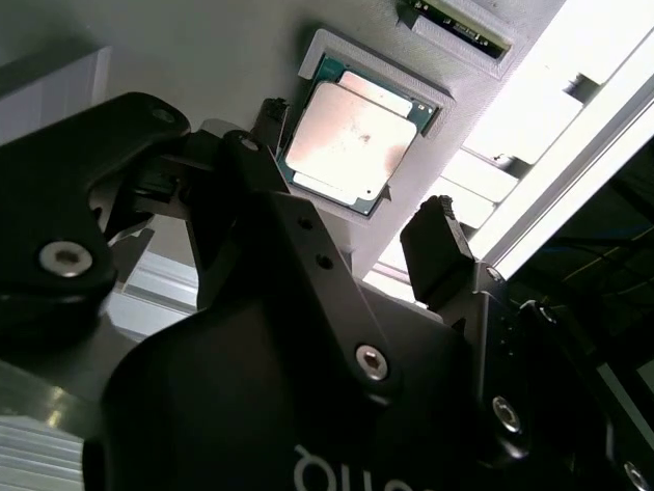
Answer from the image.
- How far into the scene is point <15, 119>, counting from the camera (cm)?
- It's about 11.4 cm away.
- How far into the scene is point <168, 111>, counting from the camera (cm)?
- It's about 10.4 cm away.
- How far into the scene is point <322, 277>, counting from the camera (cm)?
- It's about 7.9 cm away.
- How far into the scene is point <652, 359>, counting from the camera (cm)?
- It's about 102.6 cm away.
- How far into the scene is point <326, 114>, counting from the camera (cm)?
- It's about 15.2 cm away.
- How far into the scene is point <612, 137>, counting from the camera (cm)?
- It's about 17.8 cm away.
